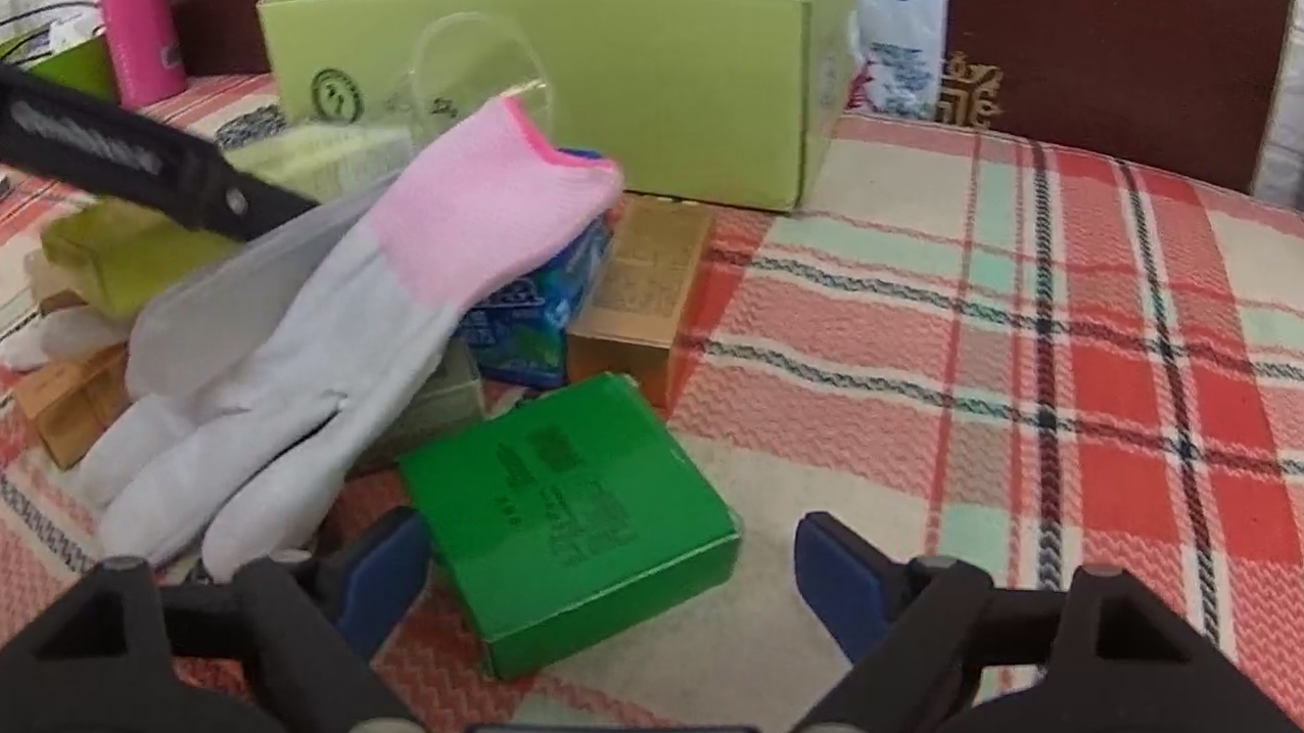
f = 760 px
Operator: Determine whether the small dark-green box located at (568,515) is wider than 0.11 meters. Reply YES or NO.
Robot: NO
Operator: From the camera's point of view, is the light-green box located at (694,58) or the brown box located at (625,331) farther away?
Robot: the light-green box
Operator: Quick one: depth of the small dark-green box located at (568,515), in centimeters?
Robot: 16.7 centimeters
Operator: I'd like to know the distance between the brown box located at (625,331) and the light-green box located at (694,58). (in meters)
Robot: 0.120 meters
